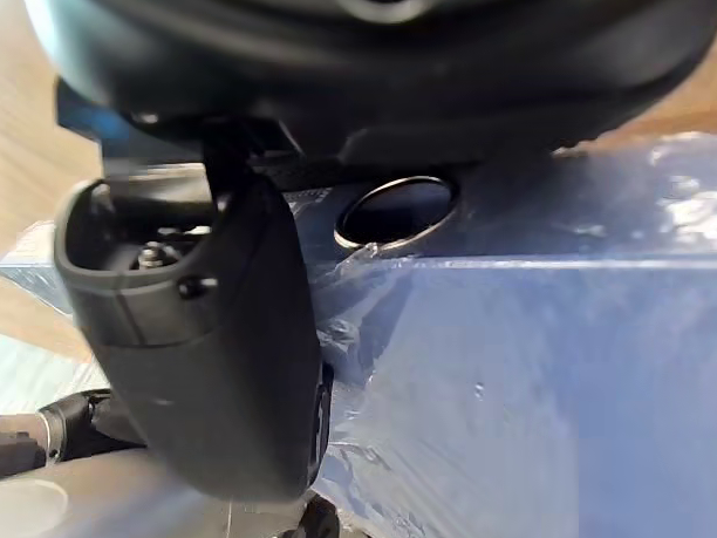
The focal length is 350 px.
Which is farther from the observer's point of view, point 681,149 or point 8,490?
point 8,490

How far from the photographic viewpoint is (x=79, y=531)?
0.569 ft

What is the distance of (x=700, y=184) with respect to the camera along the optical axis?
0.201 feet

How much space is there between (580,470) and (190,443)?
0.295 feet

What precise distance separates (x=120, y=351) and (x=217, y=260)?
2.1 cm

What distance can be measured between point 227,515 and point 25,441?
0.154 m

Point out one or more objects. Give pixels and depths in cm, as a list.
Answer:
- filmed cover [531,374]: 7.4 cm

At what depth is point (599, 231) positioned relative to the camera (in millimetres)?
62

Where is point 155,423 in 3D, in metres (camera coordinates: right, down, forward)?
(-0.037, 0.028, 0.064)

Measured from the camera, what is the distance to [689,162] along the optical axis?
65mm

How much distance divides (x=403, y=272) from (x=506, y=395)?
3.7 centimetres

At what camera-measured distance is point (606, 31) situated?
0.137 feet

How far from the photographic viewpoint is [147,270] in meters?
0.049

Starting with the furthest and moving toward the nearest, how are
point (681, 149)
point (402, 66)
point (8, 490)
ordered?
point (8, 490)
point (681, 149)
point (402, 66)

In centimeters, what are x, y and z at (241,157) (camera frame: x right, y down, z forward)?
(-1.9, -1.8, 5.9)

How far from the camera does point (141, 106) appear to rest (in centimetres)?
4.7

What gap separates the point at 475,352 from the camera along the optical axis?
0.255 feet

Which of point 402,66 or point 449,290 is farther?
point 449,290
